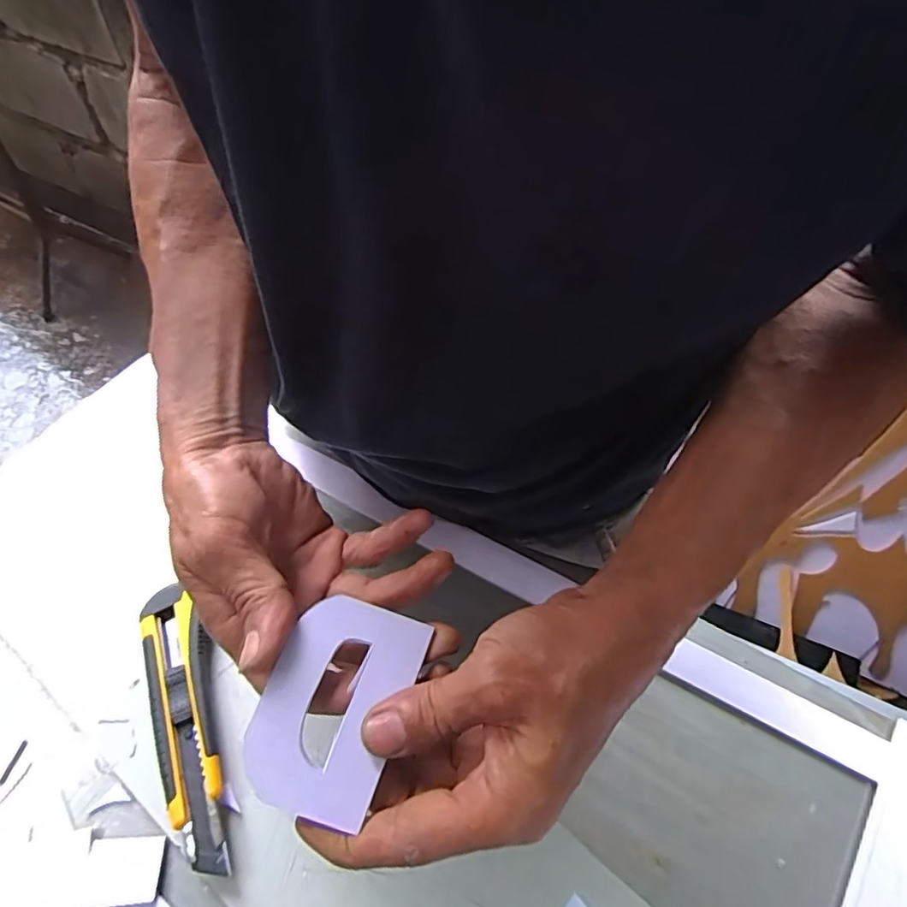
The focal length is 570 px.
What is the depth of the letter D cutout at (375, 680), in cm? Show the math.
Edge pixels: (371, 604), (292, 818)
True size across the view: about 9.4 cm
Size in pixels = sqrt((371 - 292)^2 + (818 - 604)^2) = 228 px
Distance from the camera = focal length * true size / size in pixels = 570 * 9.4 / 228 = 23.5 cm
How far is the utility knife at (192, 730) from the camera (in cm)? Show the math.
Edge pixels: (169, 586), (205, 873)
True size across the view: about 17.1 cm
Size in pixels = sqrt((205 - 169)^2 + (873 - 586)^2) = 289 px
Distance from the camera = focal length * true size / size in pixels = 570 * 17.1 / 289 = 33.7 cm
